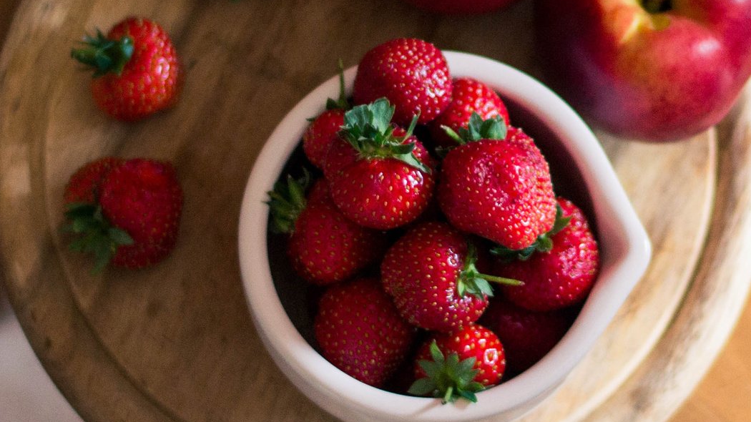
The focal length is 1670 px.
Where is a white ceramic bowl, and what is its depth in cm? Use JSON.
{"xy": [512, 393], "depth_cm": 50.2}
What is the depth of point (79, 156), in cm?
56.2
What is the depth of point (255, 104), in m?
0.57
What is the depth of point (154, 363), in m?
0.55
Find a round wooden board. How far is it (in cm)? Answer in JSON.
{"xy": [229, 107], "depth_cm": 56.9}
